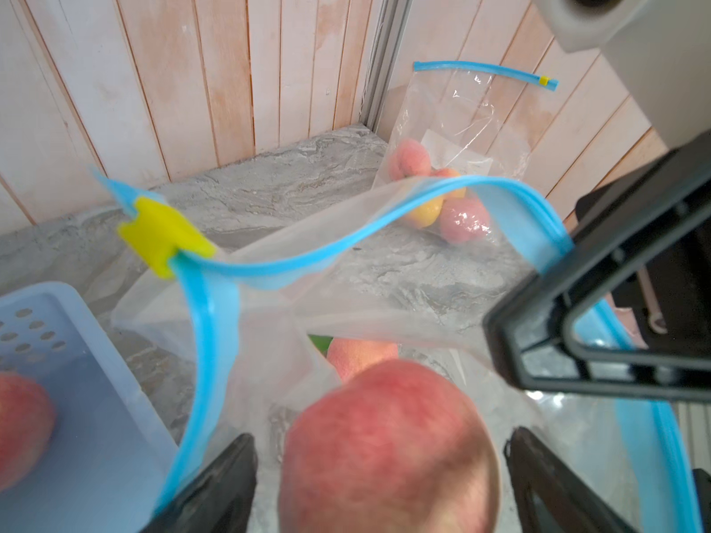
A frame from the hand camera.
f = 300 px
- Robot, how far are your fingertips from the peach at pixel 389,461 (cm)?
- 1.3 cm
